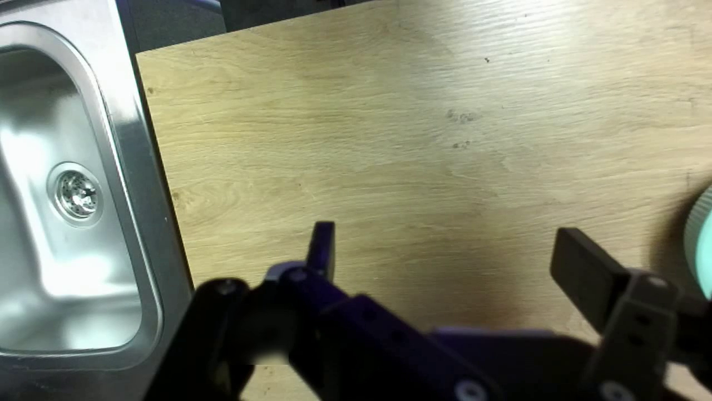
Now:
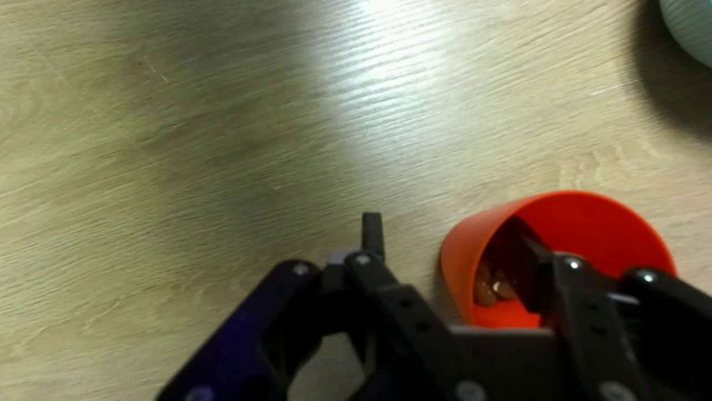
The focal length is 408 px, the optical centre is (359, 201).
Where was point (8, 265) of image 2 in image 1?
hidden
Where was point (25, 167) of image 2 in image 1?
[227, 233]
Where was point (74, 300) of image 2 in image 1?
hidden
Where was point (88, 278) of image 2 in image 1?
hidden
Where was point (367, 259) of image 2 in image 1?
on the gripper
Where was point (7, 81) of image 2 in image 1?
[219, 179]
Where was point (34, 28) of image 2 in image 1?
[236, 149]
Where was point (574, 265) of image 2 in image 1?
on the gripper
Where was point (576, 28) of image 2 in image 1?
[620, 217]
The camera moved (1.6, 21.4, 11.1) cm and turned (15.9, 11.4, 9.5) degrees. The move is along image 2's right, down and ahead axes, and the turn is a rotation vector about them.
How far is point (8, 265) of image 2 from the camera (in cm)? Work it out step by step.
In image 1: hidden, so can't triangulate
Depth ≈ 28.9 cm
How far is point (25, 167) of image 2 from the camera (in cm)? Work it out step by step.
In image 1: (227, 233)
Lens distortion: small
Corrected for the turn = (227, 233) rotated by (-15.9, -11.4, -9.5) degrees = (134, 395)
Parallax in y = 395 - 167 = 228 px
Pixels from centre = 395 - 201 = 194 px
Depth = (focal length * move down - pixels from centre * move ahead) / parallax = (408 * 21.4 - 194 * 11.1) / 228 = (8731.2 - 2153.4) / 228 = 6577.8 / 228 = 28.9 cm
